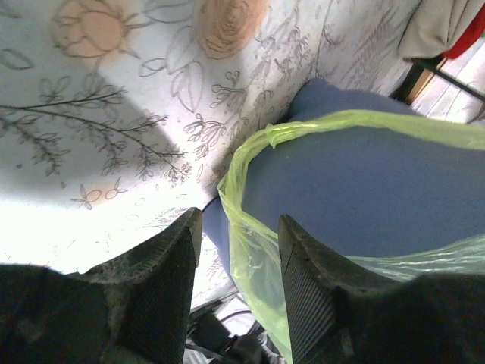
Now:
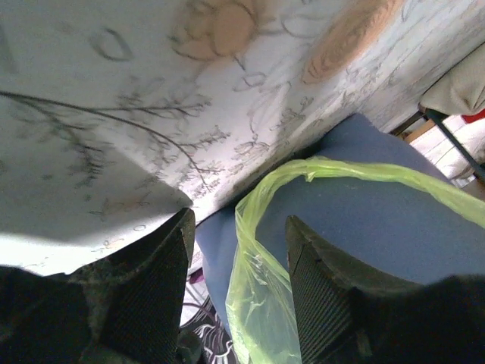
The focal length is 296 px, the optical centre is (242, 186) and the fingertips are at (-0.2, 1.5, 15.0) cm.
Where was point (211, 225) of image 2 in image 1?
[211, 214]
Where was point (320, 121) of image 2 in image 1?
[270, 92]
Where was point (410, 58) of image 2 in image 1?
[334, 14]
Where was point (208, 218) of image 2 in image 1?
[206, 207]
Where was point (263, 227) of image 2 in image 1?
[247, 199]
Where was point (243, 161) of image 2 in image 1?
[204, 142]
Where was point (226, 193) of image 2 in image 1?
[210, 178]
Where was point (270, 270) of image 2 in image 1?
[259, 234]
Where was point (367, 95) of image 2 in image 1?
[309, 58]
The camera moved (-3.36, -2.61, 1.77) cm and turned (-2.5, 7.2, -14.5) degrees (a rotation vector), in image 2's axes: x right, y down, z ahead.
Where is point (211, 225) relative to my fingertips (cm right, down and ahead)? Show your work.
Same point in image 1: (211, 214)
Lens distortion: small
Without the rotation = (211, 214) rotated by (2.5, -7.2, 14.5) degrees = (169, 188)
Parallax in x = 169 - 211 = -42 px
Pixels from centre = 169 - 242 = -73 px
Depth = (focal length * move right - pixels from centre * move ahead) / parallax = (296 * (-3.36) - (-73) * 1.77) / (-42) = (-994.56 - (-129.21)) / (-42) = -865.35 / (-42) = 20.6 cm
Right of the camera = (x - centre x) * depth / focal length = (211 - 242) * 20.6 / 296 = -2.2 cm
Down from the camera = (y - centre y) * depth / focal length = (225 - 186) * 20.6 / 296 = 2.7 cm
Offset = (right, down, depth) - fingertips = (-2.2, 2.7, 20.6) - (-0.2, 1.5, 15.0) = (-2.0, 1.2, 5.6) cm
Is that point where the fingertips would close? no
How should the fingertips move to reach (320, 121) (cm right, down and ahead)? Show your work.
Same point in image 1: (270, 92)
Lens distortion: small
Without the rotation = (270, 92) rotated by (2.5, -7.2, 14.5) degrees = (258, 84)
Parallax in x = 258 - 320 = -62 px
Pixels from centre = 258 - 242 = 16 px
Depth = (focal length * move right - pixels from centre * move ahead) / parallax = (296 * (-3.36) - 16 * 1.77) / (-62) = (-994.56 - 28.32) / (-62) = -1022.88 / (-62) = 16.5 cm
Right of the camera = (x - centre x) * depth / focal length = (320 - 242) * 16.5 / 296 = 4.3 cm
Down from the camera = (y - centre y) * depth / focal length = (121 - 186) * 16.5 / 296 = -3.6 cm
Offset = (right, down, depth) - fingertips = (4.3, -3.6, 16.5) - (-0.2, 1.5, 15.0) = (4.5, -5.1, 1.5) cm
Is that point where the fingertips would close? no
